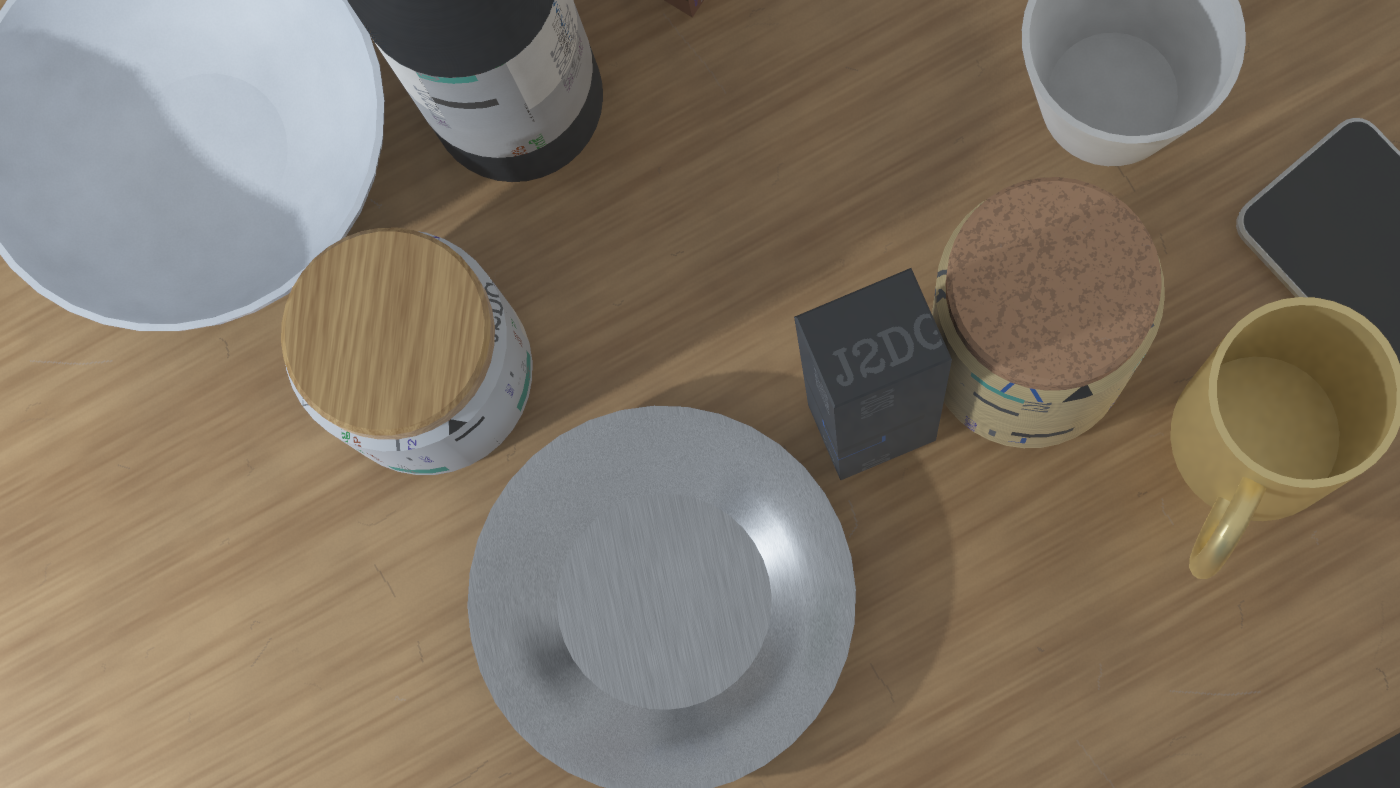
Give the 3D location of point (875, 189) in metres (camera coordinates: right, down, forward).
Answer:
(0.075, -0.087, 0.985)

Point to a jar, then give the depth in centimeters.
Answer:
(406, 351), 88.8 centimeters

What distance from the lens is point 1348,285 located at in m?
0.955

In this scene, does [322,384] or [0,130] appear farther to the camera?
[0,130]

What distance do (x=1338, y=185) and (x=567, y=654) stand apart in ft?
1.233

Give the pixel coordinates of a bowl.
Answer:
(181, 151)

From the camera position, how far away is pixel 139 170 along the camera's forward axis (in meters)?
1.006

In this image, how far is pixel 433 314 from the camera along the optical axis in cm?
89.0

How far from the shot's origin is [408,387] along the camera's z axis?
886mm

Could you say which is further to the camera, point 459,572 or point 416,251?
point 459,572

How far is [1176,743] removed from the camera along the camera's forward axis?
0.937m

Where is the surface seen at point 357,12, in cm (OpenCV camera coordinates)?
(-12.1, -13.5, 81.7)

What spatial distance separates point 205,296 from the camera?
3.207 ft

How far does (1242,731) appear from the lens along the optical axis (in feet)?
3.072

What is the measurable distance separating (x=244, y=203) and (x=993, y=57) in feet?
1.080

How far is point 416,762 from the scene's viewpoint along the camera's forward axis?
958 millimetres

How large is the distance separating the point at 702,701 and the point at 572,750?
0.057 metres

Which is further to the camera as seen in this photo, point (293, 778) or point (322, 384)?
point (293, 778)
